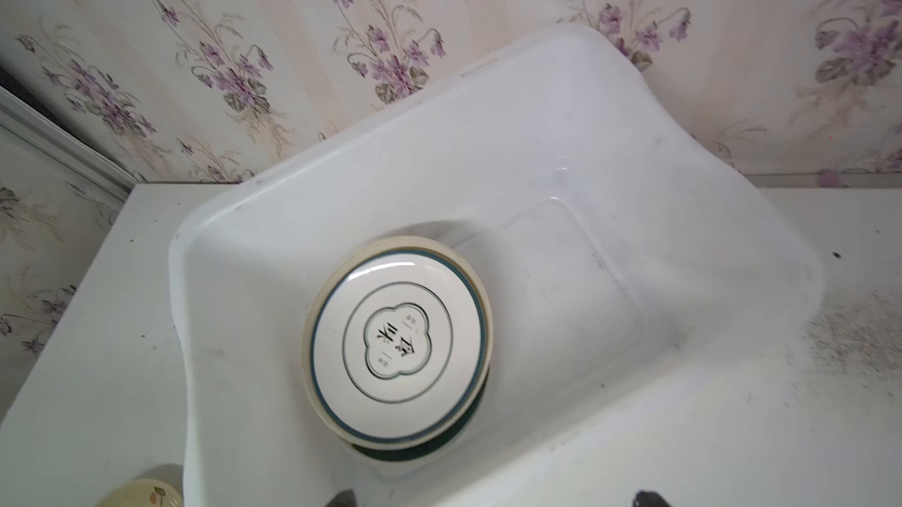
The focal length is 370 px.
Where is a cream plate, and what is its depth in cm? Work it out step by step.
Position in the image: (397, 357)
Edge pixels: (305, 335), (488, 349)
Span in the image = √((488 - 305)² + (349 - 335)²) = 184 px
Real span ≈ 19.1 cm
Depth = focal length · real span / span in the image = 370 · 19.1 / 184 = 38.4 cm
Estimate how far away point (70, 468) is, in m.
0.421
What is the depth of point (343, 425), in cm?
35.4
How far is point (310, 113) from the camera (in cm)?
46.7
